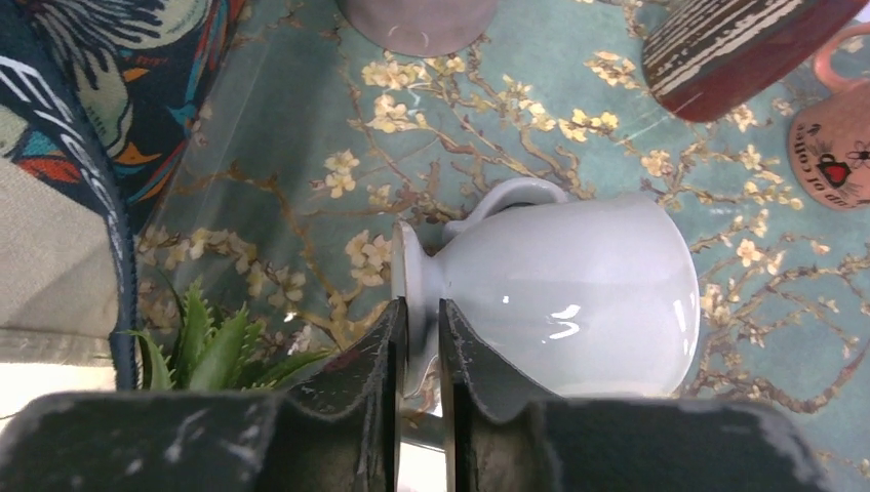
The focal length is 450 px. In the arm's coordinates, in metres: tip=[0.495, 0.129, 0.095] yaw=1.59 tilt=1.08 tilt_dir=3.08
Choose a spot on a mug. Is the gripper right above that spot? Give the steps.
Mug: pixel (829, 133)
Going straight down, the gripper lands at: (423, 310)
Offset right in the image ≈ 0.234 m
Offset up in the image ≈ 0.104 m
Image right, in the arm's axes = (cos(yaw), sin(yaw)) = (cos(1.59), sin(1.59)) = (-0.019, 1.000)
Image up, in the arm's axes = (-sin(yaw), cos(yaw)) = (-1.000, -0.019)
Move = offset right × image right + offset up × image up = 0.234 × (-0.019, 1.000) + 0.104 × (-1.000, -0.019) = (-0.108, 0.232) m
Target = tip + move = (0.495, 0.129) + (-0.108, 0.232) = (0.387, 0.361) m
Distance to move = √((-0.108)² + 0.232²) = 0.256 m
Lined up (within 0.02 m)? 0.256 ≥ 0.02, so no
